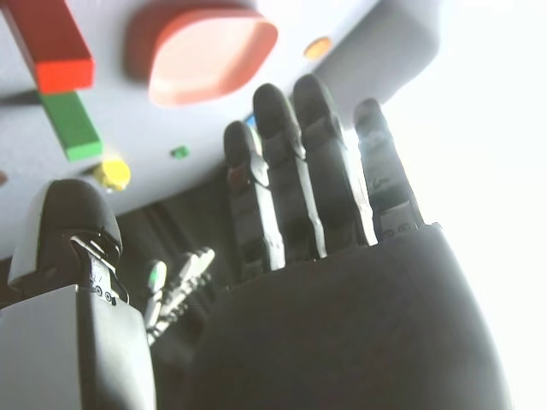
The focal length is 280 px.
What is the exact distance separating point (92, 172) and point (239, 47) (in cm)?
29.6

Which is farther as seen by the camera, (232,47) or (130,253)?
(130,253)

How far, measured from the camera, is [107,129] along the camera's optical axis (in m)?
0.34

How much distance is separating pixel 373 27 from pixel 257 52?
0.644 feet

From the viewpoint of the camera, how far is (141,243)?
0.78 metres

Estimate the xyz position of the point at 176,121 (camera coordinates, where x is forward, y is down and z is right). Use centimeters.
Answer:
(40.7, -13.9, -16.8)

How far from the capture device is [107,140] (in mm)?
360

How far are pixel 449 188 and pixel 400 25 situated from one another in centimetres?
35.6

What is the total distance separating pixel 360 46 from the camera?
424 millimetres

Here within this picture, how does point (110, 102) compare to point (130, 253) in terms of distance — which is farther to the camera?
point (130, 253)

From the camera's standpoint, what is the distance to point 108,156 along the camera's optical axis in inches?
15.80

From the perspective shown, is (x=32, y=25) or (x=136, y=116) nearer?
(x=32, y=25)

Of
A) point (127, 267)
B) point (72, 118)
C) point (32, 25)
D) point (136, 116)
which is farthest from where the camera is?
point (127, 267)

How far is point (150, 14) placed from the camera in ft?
0.71

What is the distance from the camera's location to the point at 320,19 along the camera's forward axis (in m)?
0.34

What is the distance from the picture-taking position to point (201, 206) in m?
0.88

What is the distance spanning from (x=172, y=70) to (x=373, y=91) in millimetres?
306

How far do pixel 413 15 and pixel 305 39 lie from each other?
5.80 inches

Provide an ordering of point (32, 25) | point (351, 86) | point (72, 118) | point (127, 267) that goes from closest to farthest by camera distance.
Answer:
point (32, 25) < point (72, 118) < point (351, 86) < point (127, 267)

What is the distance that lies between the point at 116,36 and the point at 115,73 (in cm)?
4.6

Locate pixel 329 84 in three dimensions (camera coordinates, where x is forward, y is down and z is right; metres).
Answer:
(0.485, -0.230, 0.063)

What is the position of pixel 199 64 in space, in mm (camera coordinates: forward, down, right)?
(304, -166, -101)

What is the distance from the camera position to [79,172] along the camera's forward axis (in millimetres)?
404
